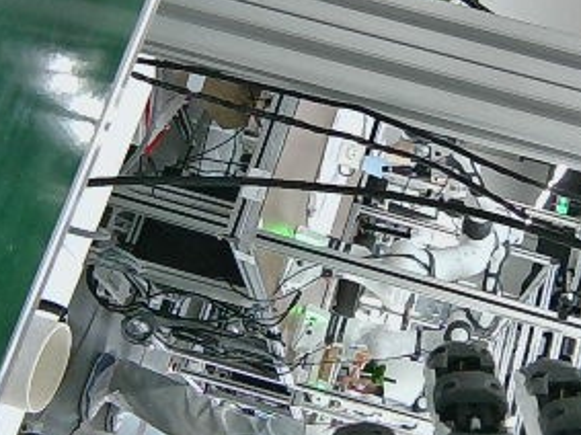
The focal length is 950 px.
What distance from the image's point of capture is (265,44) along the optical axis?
18.93 inches

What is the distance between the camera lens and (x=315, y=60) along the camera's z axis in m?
0.477

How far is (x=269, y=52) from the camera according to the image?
48.1cm

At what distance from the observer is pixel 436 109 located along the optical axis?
464mm

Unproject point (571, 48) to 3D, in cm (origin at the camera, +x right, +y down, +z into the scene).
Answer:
(13.9, -8.4, 46.2)

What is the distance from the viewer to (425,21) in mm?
475

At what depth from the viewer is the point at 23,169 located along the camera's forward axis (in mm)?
268

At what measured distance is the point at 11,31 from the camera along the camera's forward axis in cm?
23.3

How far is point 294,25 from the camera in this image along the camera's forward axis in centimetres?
47.9

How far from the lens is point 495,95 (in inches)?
18.21

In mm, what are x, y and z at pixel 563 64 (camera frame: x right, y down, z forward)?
(135, -76, 460)

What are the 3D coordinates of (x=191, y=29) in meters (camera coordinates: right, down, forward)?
(-0.049, -0.095, 0.487)
